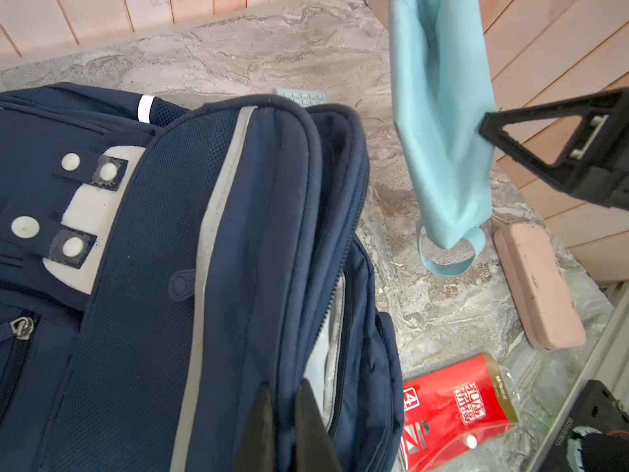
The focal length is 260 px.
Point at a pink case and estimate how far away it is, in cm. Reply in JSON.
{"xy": [548, 315], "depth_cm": 34.8}
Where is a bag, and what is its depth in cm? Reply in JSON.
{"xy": [145, 272], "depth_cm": 16.2}
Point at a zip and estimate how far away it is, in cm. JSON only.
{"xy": [21, 327], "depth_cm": 18.3}
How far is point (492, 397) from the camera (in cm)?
31.7
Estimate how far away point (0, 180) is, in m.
0.205
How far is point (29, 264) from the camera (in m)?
0.191
